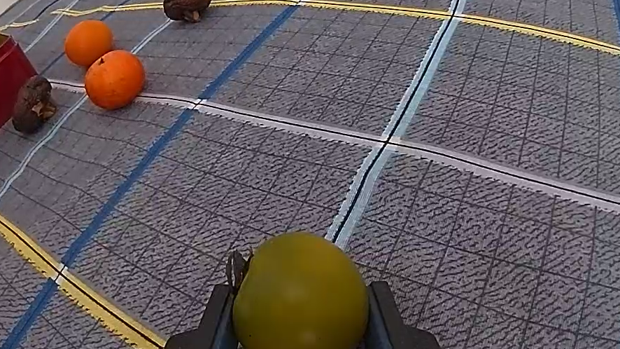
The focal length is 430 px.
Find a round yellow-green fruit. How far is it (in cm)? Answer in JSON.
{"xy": [299, 299], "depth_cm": 9.7}
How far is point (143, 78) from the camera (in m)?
0.237
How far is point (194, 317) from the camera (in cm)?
13.8
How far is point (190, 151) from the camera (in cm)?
19.4
